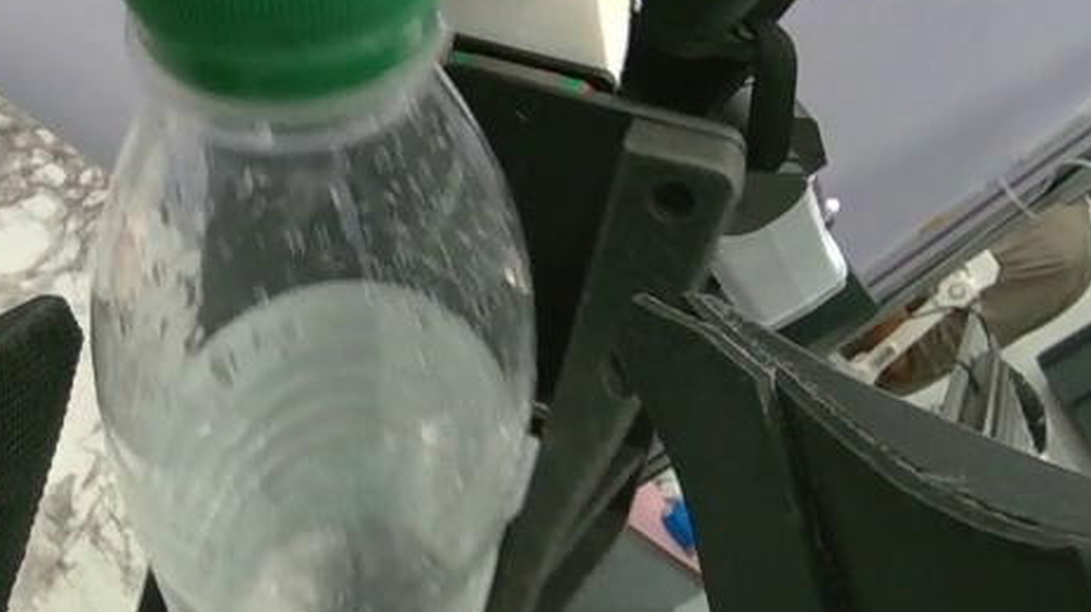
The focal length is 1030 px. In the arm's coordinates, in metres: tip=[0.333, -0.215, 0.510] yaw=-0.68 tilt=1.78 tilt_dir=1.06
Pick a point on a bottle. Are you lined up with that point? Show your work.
Bottle: pixel (309, 290)
Going straight down, the gripper lands: below the picture
Gap right in the picture ≈ -0.023 m
Gap up in the picture ≈ -0.033 m (measured parallel to the ground, though from here the point appears above the landing spot)
Picture right, in the arm's axes = (cos(yaw), sin(yaw)) = (cos(-0.68), sin(-0.68)) = (0.778, -0.629)
Picture up, in the arm's axes = (-sin(yaw), cos(yaw)) = (0.629, 0.778)
Move = gap right × picture right + gap up × picture up = -0.023 × (0.778, -0.629) + (-0.033) × (0.629, 0.778) = (-0.039, -0.011) m
New position = tip + move = (0.333, -0.215) + (-0.039, -0.011) = (0.294, -0.226) m
Length of the move = √((-0.039)² + (-0.011)²) = 0.041 m
Lined up (within 0.02 m)? 0.041 ≥ 0.02, so no
